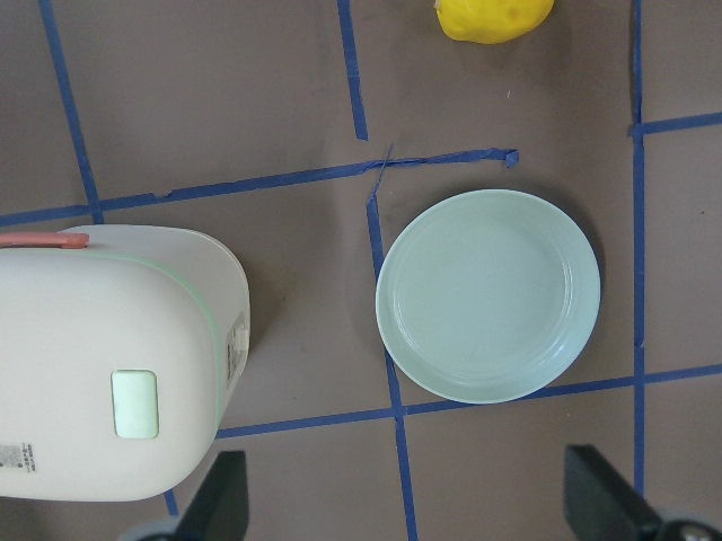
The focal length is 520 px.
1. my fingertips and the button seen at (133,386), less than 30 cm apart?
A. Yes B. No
A
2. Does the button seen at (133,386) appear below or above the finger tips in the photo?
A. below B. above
B
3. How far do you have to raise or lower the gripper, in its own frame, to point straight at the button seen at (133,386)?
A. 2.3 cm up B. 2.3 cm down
B
